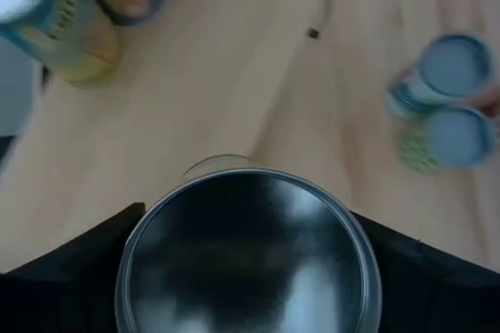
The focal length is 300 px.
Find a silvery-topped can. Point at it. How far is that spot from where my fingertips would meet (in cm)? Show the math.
Where the fingertips would meet: at (243, 221), depth: about 11.0 cm
Silvery-topped can: at (449, 77), depth: about 29.2 cm
Forward = object depth - fingertip depth = 29.2 - 11.0 = 18.2 cm
Right of the fingertips: about 22.0 cm
Down from the fingertips: about -10.9 cm
Total distance = sqrt(forward^2 + right^2 + down^2) = sqrt(18.2^2 + 22.0^2 + (-10.9)^2) = 30.6 cm
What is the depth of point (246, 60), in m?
0.246
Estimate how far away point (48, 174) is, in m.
0.256
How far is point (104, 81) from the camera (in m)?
0.260
